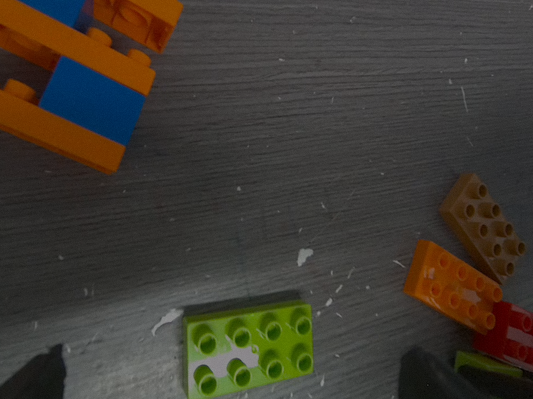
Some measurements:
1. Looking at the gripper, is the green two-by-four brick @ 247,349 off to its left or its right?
I'm going with right.
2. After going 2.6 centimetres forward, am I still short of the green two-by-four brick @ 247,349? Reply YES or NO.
YES
